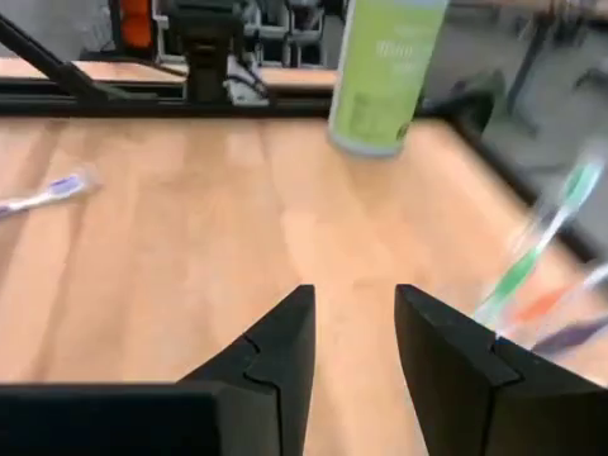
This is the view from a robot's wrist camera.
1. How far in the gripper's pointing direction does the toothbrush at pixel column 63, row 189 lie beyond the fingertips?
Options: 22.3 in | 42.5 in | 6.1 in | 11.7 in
11.7 in
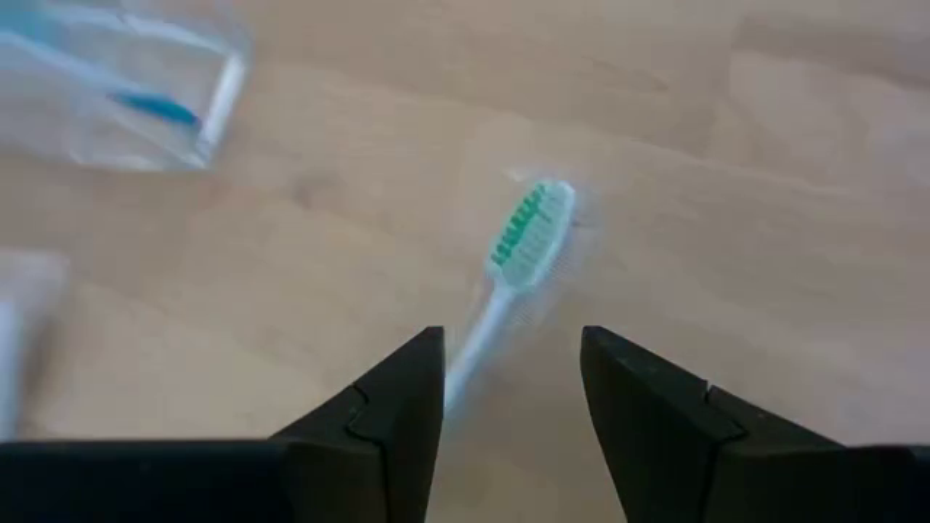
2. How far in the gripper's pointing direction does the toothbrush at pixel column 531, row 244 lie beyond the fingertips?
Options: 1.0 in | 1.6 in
1.0 in
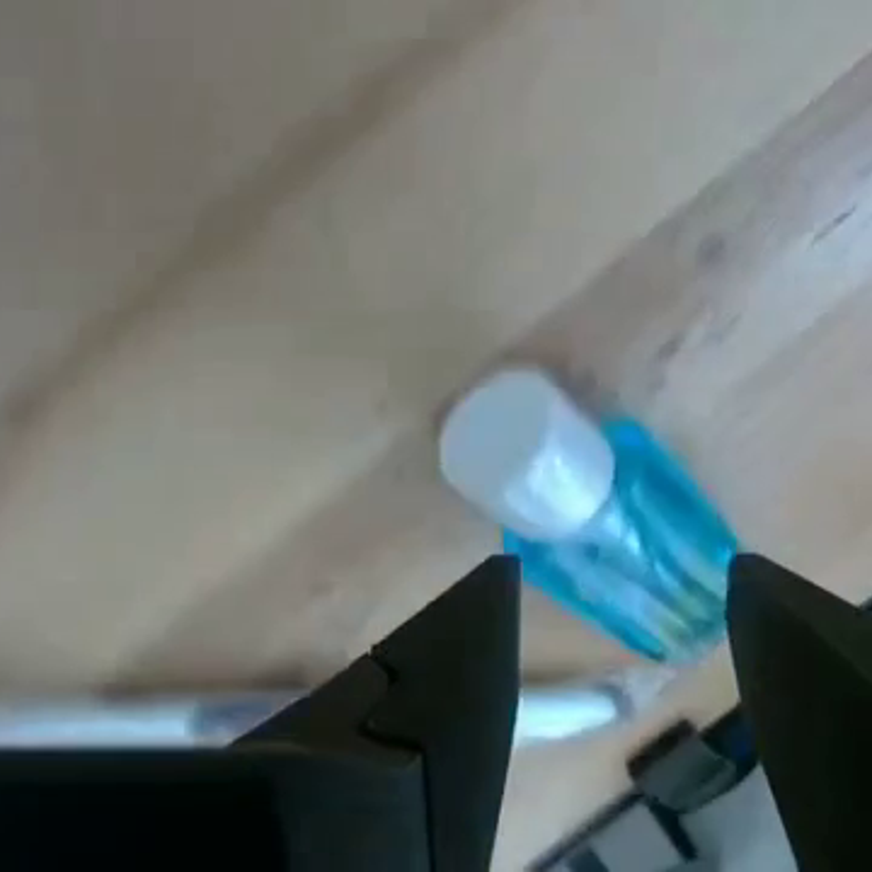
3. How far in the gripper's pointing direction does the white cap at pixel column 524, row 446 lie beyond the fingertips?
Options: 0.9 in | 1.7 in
0.9 in
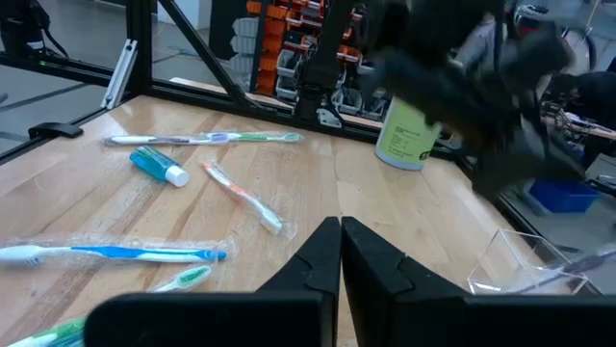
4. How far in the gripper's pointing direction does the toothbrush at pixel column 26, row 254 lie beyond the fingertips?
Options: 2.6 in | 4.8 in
4.8 in
